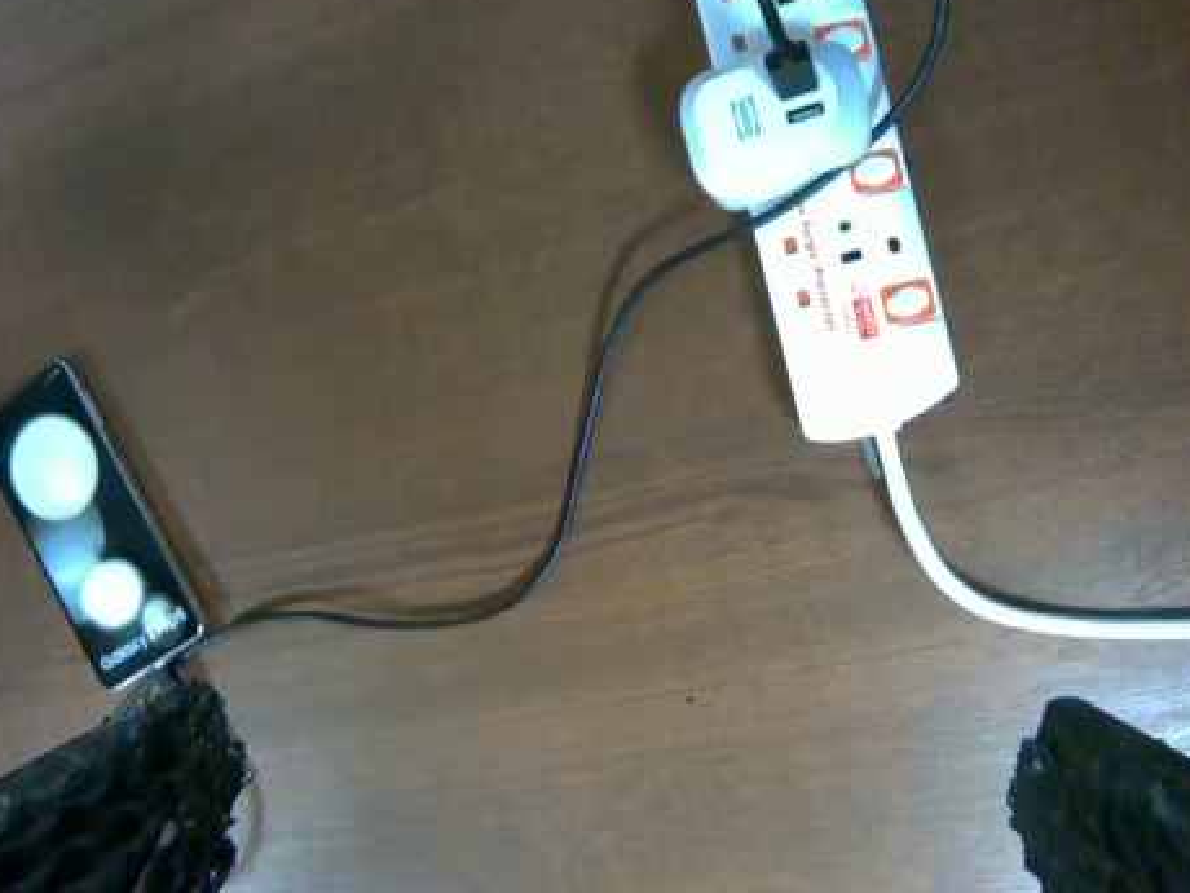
the phone length: 164 mm
